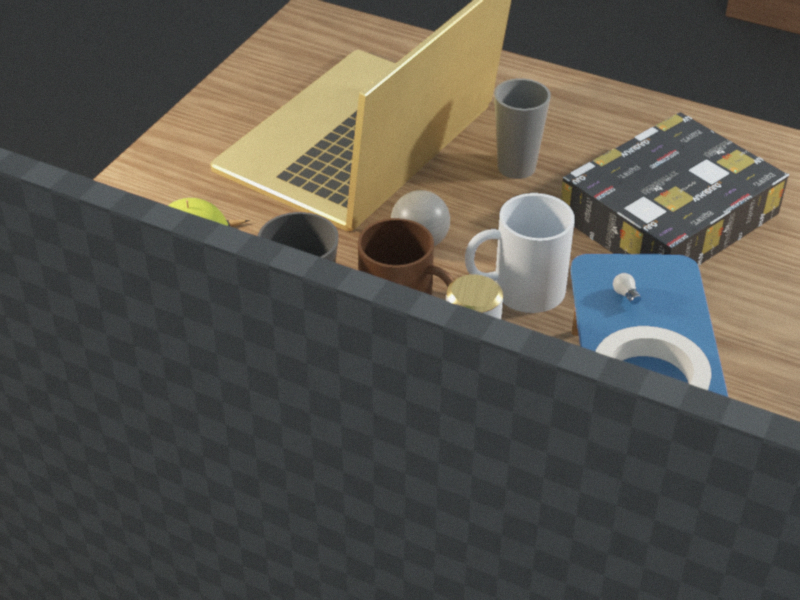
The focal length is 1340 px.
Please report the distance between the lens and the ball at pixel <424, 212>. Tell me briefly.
1.5 m or so.
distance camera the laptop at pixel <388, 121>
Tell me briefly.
Depth: 1.5 m.
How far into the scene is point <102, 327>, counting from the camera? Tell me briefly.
0.9 m, roughly.
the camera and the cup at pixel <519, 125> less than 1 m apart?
No.
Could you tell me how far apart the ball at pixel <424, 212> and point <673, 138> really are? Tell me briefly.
Approximately 0.3 m.
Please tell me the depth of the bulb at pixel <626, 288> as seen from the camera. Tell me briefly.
Looks like 1.3 m.
